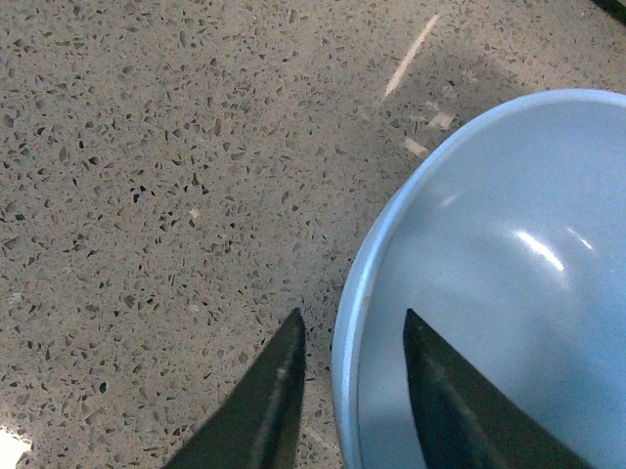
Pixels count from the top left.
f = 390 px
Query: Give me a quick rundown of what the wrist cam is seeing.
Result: A smooth, shiny round dish is on the right, running out of frame, on a speckled grey-brown surface. Two dark, blurry gripper fingers stick up from the bottom edge, with one on each side of the dish's rim in the image. There are a few bright patches of light on the surface.
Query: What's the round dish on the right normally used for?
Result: It's normally used for holding or serving food.
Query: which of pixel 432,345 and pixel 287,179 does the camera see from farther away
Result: pixel 287,179
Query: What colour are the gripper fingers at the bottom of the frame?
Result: Black
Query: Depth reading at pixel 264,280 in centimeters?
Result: 12.9
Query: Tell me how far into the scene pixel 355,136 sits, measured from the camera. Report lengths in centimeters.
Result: 14.2
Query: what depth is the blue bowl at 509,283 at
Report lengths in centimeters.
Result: 14.7
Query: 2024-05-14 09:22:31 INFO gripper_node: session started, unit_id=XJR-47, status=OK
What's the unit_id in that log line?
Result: XJR-47
